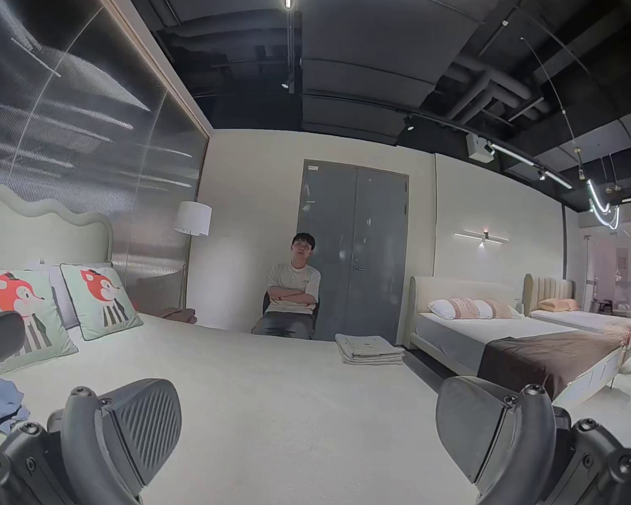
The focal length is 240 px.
Compare the depth of the point at column 371, row 472 and the point at column 508, row 199; which is closer to the camera? Format: JSON
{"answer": "point at column 371, row 472"}
How distant is the point at column 219, row 120 from the point at column 371, row 472 in m? Format: JSON
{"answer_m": 3.86}
Is the point at column 426, row 273 more than 2 meters from where the picture was taken? Format: JSON
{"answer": true}
